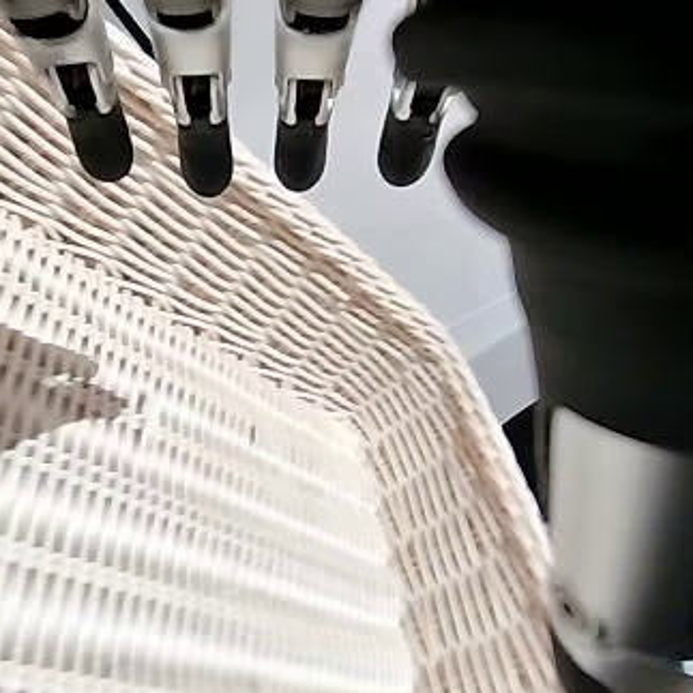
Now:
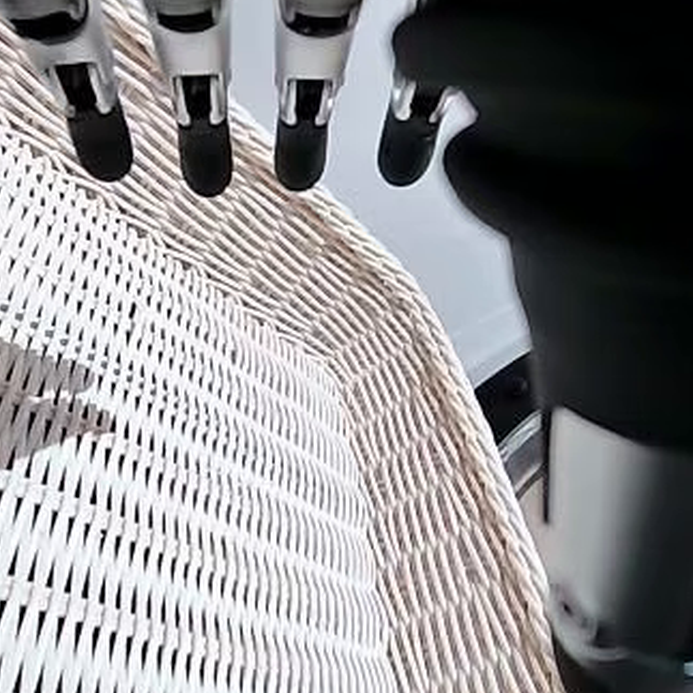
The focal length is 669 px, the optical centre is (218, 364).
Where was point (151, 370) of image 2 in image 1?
[163, 476]
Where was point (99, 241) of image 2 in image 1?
[101, 322]
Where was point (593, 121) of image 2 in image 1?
on the gripper
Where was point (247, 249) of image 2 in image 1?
[263, 310]
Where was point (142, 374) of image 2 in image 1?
[154, 484]
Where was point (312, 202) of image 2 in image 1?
[335, 259]
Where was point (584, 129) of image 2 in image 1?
on the gripper
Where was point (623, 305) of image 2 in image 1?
on the gripper
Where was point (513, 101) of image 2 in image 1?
on the gripper
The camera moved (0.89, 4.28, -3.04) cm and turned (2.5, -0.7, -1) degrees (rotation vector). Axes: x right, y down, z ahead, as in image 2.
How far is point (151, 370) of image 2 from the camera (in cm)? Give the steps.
Match in image 1: (163, 476)
Lens distortion: small
Corrected for the turn = (163, 476) rotated by (-2.5, 0.7, 1) degrees = (169, 505)
Disparity in y = 505 - 370 = 135 px
Pixels from centre = 505 - 364 = 141 px
Depth = (focal length × move down - pixels from centre × move ahead) / disparity = (669 × 4.28 - 141 × (-3.04)) / 135 = (2863.32 - (-428.64)) / 135 = 3291.96 / 135 = 24.4 cm
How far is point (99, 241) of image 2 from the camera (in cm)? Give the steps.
Match in image 1: (101, 322)
Lens distortion: small
Corrected for the turn = (101, 322) rotated by (-2.5, 0.7, 1) degrees = (110, 349)
Disparity in y = 349 - 241 = 108 px
Pixels from centre = 349 - 364 = -15 px
Depth = (focal length × move down - pixels from centre × move ahead) / disparity = (669 × 4.28 - (-15) × (-3.04)) / 108 = (2863.32 - 45.6) / 108 = 2817.72 / 108 = 26.1 cm
